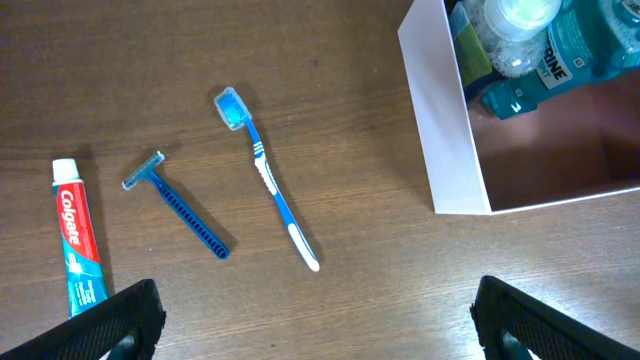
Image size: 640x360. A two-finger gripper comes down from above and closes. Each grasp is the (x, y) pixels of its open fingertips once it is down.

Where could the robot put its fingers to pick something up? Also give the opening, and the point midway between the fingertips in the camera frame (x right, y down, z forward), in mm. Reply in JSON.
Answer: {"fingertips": [[58, 236], [107, 227]], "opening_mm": 43, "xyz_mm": [-217, 47, 292]}

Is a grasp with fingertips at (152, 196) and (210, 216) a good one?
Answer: No

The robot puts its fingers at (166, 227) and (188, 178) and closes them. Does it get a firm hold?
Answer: Yes

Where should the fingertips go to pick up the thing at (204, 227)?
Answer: [[152, 218], [199, 182]]

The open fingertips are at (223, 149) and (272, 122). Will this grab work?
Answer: Yes

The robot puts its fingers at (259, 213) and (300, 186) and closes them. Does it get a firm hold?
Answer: Yes

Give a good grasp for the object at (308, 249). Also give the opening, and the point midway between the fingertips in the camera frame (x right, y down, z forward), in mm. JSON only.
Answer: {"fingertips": [[256, 188], [285, 172]], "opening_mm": 31, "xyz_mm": [-48, 0, 308]}

